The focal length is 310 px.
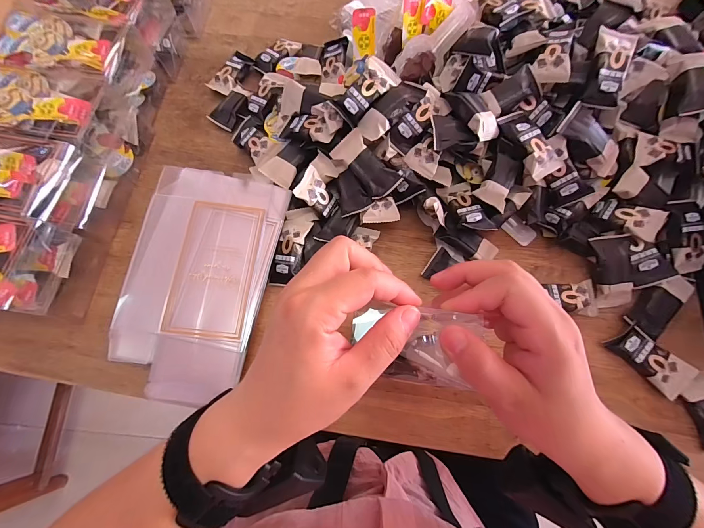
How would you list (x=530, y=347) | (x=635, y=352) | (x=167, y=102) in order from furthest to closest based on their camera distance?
(x=167, y=102), (x=635, y=352), (x=530, y=347)

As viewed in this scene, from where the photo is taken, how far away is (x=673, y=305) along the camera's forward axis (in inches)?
12.66

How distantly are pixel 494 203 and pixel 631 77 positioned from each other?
18.2cm

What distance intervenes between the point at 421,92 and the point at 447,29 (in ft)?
0.337

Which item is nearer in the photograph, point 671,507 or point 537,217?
point 671,507

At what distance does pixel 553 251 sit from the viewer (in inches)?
14.28

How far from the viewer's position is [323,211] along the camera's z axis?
0.352 metres

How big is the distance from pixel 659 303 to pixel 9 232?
635 mm

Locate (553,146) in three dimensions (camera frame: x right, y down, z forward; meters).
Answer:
(0.212, -0.123, 0.328)

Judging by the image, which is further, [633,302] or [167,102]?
[167,102]

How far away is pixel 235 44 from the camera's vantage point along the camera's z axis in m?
0.464

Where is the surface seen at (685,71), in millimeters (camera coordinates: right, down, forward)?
(346, -200, 324)

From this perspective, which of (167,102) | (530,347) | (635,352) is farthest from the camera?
(167,102)

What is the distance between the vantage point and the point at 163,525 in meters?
0.176

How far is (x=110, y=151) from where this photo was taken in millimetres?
370

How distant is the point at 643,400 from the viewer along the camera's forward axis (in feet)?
1.017

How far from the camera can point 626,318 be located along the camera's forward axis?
1.075 feet

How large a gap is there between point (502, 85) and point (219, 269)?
351 millimetres

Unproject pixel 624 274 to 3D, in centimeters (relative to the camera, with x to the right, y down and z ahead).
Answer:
(28.6, 1.1, 32.7)

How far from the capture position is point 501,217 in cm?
33.9

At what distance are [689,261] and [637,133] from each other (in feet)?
0.476

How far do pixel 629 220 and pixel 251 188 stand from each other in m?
0.409
